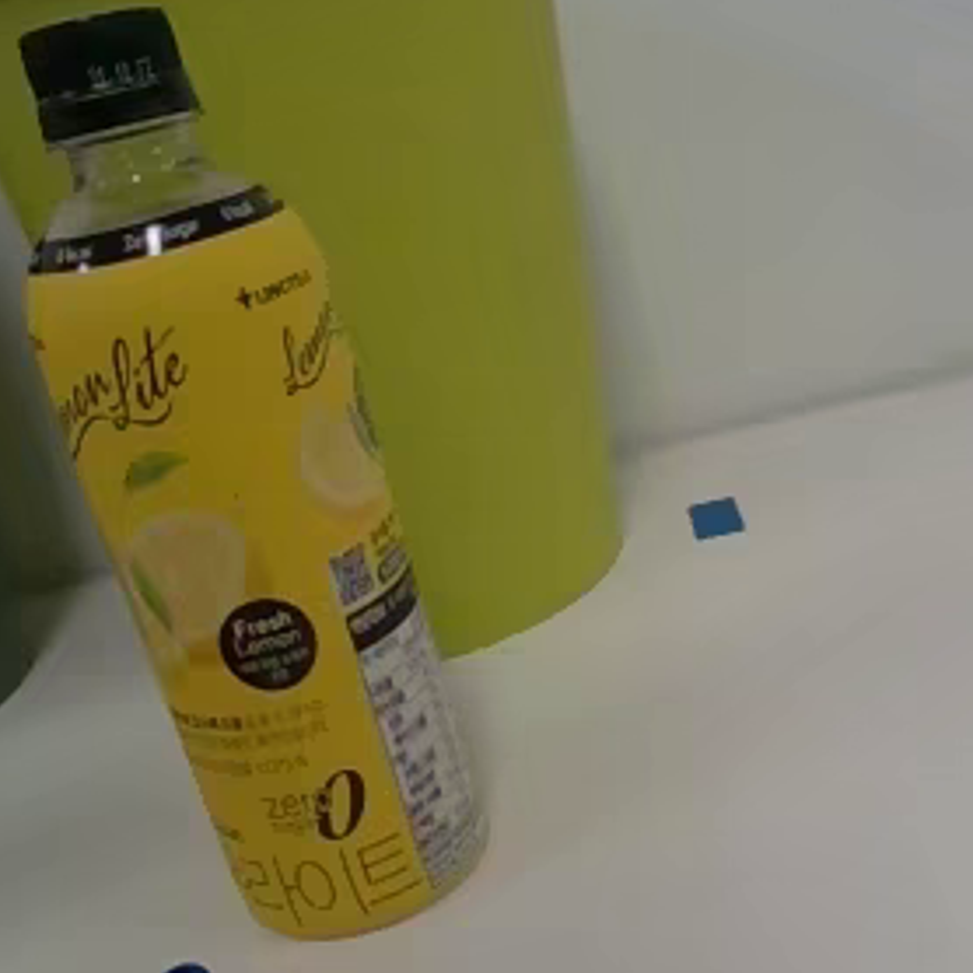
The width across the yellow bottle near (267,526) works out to 0.061 metres.
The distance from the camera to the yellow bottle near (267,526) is 0.285 metres.
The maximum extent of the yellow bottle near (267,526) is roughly 0.205 metres.
